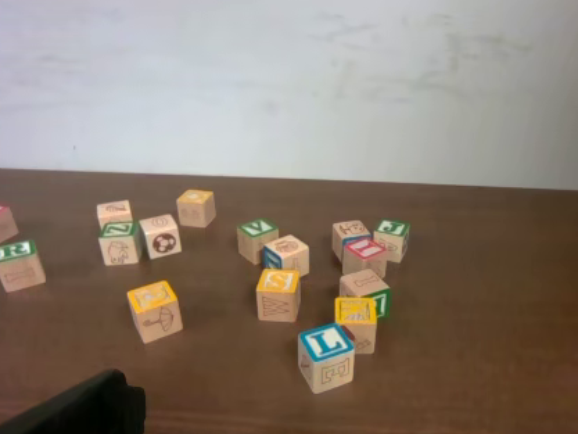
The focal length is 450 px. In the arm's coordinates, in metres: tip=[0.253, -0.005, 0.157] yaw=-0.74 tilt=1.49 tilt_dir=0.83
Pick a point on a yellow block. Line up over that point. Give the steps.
Yellow block: pixel (154, 296)
Spot straight below the gripper: below the image
Gap right in the image ≈ -0.148 m
Gap up in the image ≈ 0.206 m
Image right, in the arm's axes = (cos(yaw), sin(yaw)) = (cos(-0.74), sin(-0.74)) = (0.738, -0.674)
Image up, in the arm's axes = (-sin(yaw), cos(yaw)) = (0.674, 0.738)
Move = gap right · image right + gap up · image up = -0.148 · (0.738, -0.674) + 0.206 · (0.674, 0.738) = (0.030, 0.252) m
New position = tip + move = (0.253, -0.005) + (0.030, 0.252) = (0.283, 0.247) m
Length of the move = √(0.030² + 0.252²) = 0.254 m
Lined up already (within 0.02 m)? 0.254 ≥ 0.02, so no
